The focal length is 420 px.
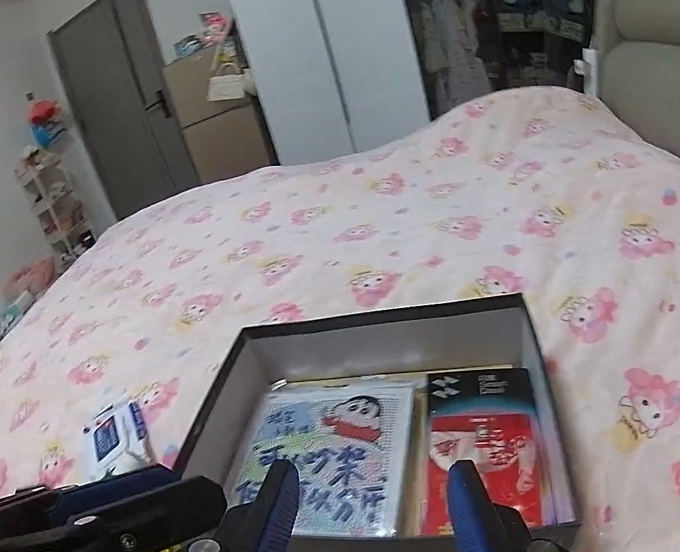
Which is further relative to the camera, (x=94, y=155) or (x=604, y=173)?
(x=94, y=155)

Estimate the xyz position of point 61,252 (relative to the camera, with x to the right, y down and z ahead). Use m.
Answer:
(-1.838, -0.250, 2.342)

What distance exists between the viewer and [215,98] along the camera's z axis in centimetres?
198.9

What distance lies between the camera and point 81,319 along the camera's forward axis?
2.738 ft

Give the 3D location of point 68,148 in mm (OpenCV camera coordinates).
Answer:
(-1957, -1026, 2492)

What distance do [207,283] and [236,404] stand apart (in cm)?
43.4

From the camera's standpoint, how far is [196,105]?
6.727 ft

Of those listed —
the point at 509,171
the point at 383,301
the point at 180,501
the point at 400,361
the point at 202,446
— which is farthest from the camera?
the point at 509,171

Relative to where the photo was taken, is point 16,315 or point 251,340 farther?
point 16,315

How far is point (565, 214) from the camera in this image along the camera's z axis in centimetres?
59.9

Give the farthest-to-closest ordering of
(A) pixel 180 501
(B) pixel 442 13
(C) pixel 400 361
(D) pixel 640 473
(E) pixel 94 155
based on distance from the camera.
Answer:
(E) pixel 94 155
(B) pixel 442 13
(C) pixel 400 361
(D) pixel 640 473
(A) pixel 180 501

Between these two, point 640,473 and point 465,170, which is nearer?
point 640,473

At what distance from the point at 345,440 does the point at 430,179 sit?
2.429 feet

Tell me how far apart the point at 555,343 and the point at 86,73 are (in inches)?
129.29

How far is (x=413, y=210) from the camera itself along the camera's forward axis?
2.768 ft

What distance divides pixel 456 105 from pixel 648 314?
1.791 meters

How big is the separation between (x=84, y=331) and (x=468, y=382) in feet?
2.576

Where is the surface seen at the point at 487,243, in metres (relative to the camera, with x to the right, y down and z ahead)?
(0.233, -0.059, 0.645)

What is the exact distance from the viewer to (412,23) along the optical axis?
5.689 ft

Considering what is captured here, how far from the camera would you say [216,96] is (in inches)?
77.92

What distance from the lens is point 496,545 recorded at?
0.225 ft

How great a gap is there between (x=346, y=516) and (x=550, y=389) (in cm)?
18.6

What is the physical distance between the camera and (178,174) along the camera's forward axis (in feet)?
9.004
